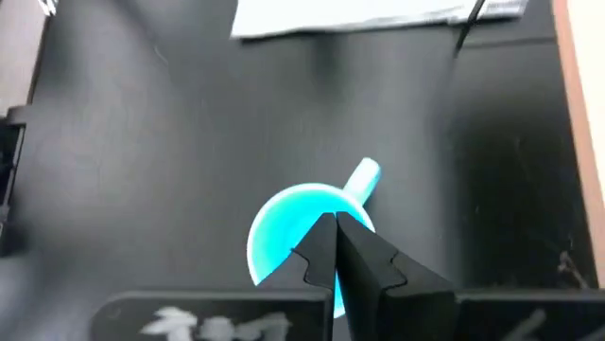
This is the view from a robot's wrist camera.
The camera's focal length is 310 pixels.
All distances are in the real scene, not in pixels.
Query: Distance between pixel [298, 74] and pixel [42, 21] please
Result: 39.2 centimeters.
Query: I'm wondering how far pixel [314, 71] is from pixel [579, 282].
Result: 29.8 centimeters.
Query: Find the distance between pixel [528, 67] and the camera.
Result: 28.2 centimeters.
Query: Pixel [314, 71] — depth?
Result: 32.7 centimeters.
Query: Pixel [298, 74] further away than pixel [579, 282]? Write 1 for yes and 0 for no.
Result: 1
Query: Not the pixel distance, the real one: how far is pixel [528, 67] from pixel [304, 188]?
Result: 24.8 centimeters.
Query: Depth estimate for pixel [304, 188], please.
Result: 20.5 centimeters.
